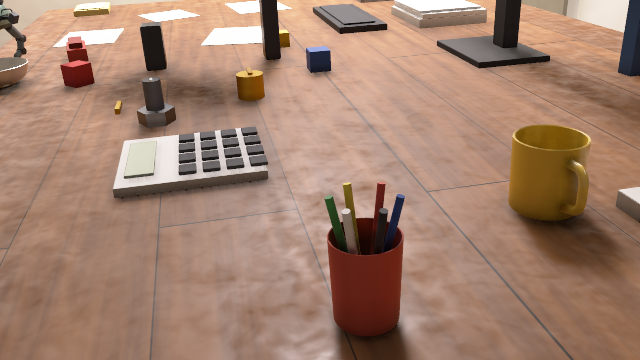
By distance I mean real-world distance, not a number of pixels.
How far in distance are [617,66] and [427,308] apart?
1.033 meters

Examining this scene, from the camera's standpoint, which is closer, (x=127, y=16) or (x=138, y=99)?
(x=138, y=99)

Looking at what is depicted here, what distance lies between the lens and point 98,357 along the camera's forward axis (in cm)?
55.9

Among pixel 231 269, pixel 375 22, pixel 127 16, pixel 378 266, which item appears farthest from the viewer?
pixel 127 16

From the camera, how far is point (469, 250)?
69.9 cm

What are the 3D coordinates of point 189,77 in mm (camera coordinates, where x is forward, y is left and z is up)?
(1458, 310, 244)

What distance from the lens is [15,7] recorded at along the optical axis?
13.836 feet

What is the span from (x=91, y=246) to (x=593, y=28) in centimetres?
155.8

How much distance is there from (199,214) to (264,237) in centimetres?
11.4

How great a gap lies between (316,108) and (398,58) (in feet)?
1.407

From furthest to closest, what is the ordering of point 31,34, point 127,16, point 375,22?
point 127,16 > point 31,34 > point 375,22

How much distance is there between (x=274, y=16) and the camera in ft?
5.045

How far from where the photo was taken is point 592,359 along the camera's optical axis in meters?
0.529

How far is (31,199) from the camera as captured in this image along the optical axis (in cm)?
87.5

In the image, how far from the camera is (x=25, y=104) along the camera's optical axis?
131.2 cm

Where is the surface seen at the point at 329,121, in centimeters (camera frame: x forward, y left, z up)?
(112.5, -1.7, 10.7)

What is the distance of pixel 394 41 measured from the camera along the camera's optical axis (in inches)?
67.69

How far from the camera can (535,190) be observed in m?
0.738

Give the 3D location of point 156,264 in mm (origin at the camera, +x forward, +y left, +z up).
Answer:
(701, 187, -97)

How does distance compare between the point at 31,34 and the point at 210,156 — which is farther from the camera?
the point at 31,34

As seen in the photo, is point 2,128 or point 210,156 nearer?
point 210,156

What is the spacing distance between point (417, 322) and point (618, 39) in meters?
1.348

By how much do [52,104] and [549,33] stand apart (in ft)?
4.300
